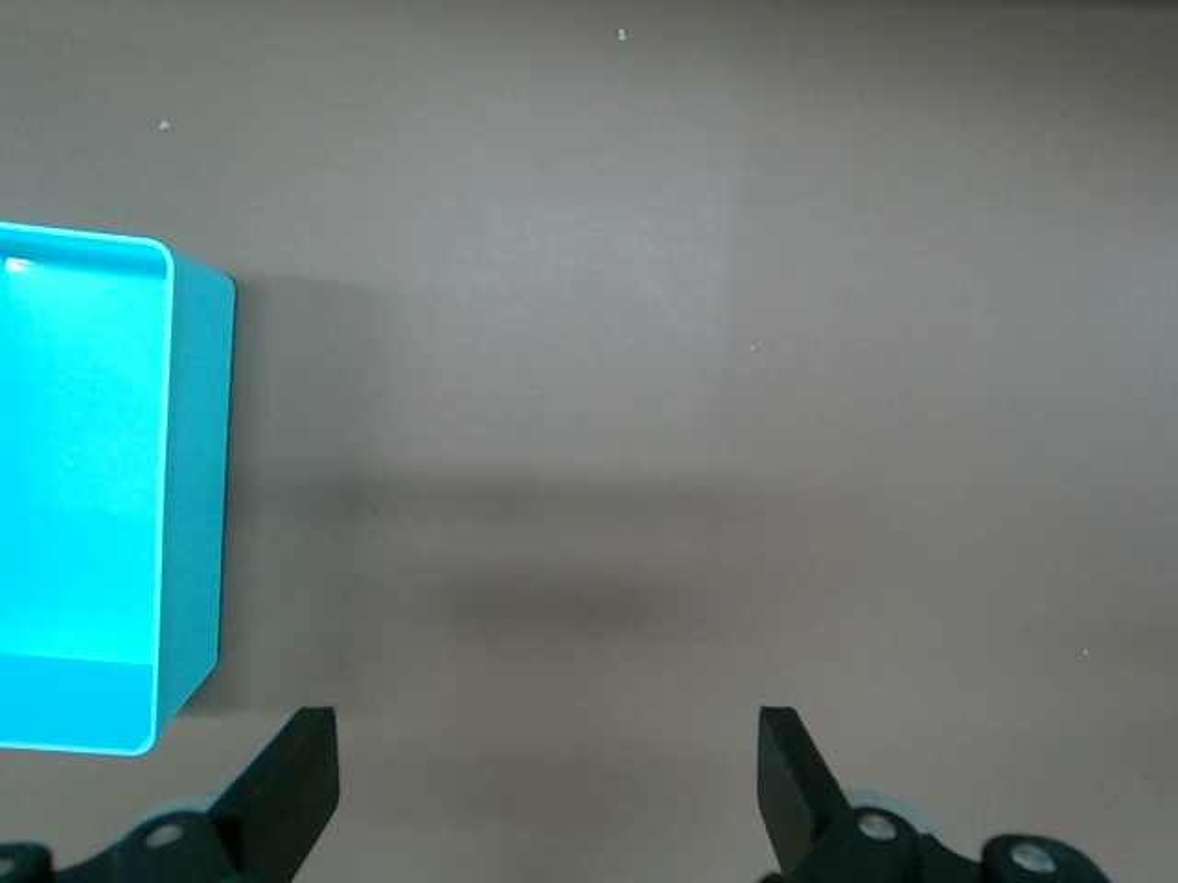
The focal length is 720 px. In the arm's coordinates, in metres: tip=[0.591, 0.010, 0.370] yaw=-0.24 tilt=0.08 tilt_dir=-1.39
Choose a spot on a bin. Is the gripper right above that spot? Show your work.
Bin: pixel (194, 497)
Where the gripper would land: (564, 455)
Gap right in the picture ≈ -0.243 m
Gap up in the picture ≈ -0.013 m
Picture right, in the arm's axes = (cos(yaw), sin(yaw)) = (cos(-0.24), sin(-0.24)) = (0.971, -0.238)
Picture up, in the arm's axes = (-sin(yaw), cos(yaw)) = (0.238, 0.971)
Move = gap right * picture right + gap up * picture up = -0.243 * (0.971, -0.238) + (-0.013) * (0.238, 0.971) = (-0.239, 0.045) m
Target = tip + move = (0.591, 0.010) + (-0.239, 0.045) = (0.352, 0.055) m
Distance to move = sqrt((-0.239)^2 + 0.045^2) = 0.243 m
Lined up (within 0.02 m)? 0.243 >= 0.02, so no
